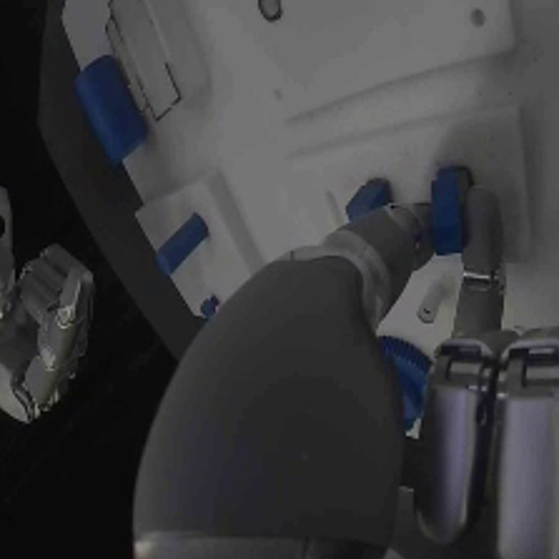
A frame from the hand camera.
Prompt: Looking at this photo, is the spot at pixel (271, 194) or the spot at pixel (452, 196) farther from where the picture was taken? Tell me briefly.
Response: The spot at pixel (271, 194), it's more distant.

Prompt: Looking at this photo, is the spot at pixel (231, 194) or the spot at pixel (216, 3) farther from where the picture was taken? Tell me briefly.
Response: The spot at pixel (231, 194), it's more distant.

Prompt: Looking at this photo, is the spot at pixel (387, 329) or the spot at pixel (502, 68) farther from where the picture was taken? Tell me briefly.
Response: The spot at pixel (387, 329), it's more distant.

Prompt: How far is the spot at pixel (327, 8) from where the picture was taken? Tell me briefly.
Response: The spot at pixel (327, 8) sits about 4.3 in away.

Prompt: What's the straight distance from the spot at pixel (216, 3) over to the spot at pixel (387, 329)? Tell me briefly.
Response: I get 6.8 in.

